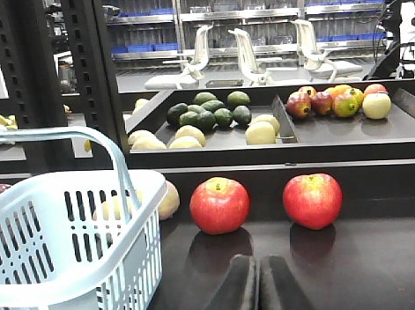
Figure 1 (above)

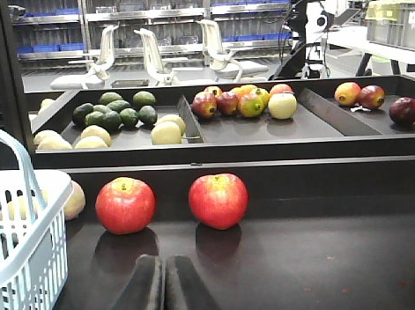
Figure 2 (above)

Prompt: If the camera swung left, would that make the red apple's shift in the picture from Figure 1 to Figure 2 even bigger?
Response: No.

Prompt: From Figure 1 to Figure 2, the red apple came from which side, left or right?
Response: Right.

